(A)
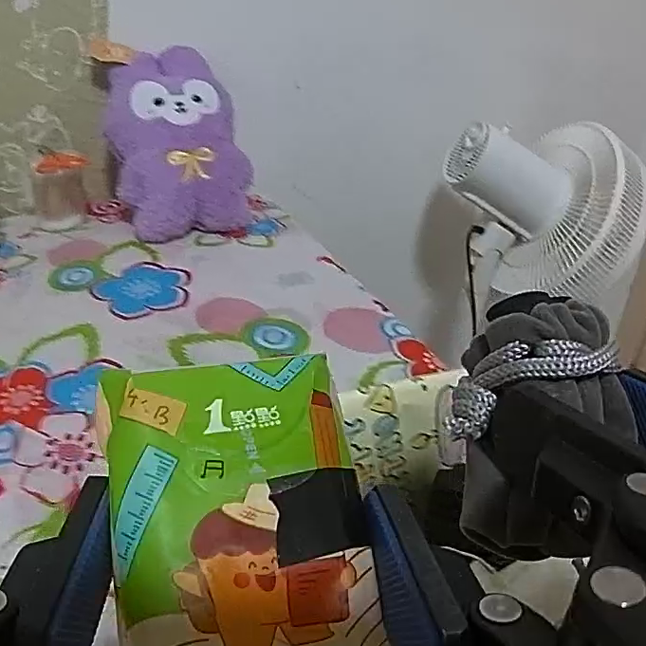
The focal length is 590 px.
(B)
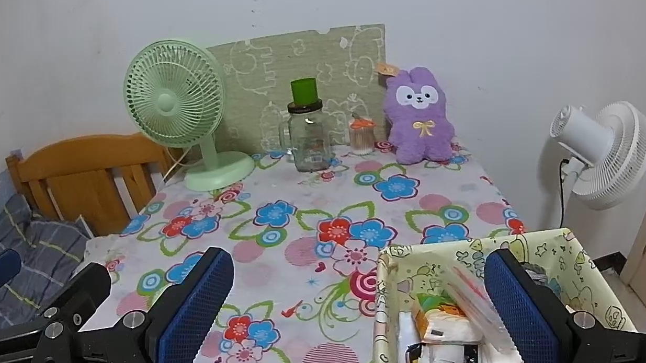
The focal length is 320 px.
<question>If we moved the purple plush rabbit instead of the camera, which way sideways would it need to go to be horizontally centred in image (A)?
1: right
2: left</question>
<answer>1</answer>
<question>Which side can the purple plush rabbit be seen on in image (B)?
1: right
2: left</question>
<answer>1</answer>
